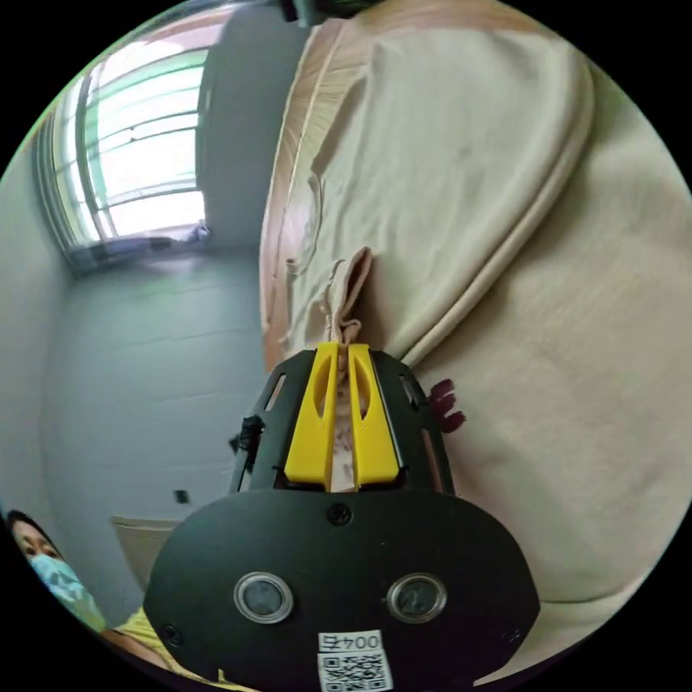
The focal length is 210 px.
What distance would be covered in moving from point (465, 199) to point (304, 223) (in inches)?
18.07

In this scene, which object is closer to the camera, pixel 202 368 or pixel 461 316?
pixel 461 316

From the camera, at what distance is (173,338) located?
5.868ft

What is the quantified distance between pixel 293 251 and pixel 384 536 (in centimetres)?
64.8

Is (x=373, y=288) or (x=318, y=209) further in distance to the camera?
(x=318, y=209)

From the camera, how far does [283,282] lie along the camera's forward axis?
2.446 feet

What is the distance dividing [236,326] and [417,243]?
7.300ft

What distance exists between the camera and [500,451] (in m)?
0.10

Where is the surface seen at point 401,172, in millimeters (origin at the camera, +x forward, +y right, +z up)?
(153, 50, 157)

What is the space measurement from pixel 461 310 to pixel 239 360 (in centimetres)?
212.3

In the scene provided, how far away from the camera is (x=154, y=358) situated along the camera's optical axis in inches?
65.19

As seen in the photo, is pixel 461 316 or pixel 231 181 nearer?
pixel 461 316

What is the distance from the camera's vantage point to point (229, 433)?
1660 millimetres

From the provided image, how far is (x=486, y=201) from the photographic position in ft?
0.30

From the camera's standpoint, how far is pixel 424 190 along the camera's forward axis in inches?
5.21

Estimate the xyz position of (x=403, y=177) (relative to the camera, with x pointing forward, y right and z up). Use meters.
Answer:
(0.153, 0.050, 0.150)

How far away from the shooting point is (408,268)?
0.520ft

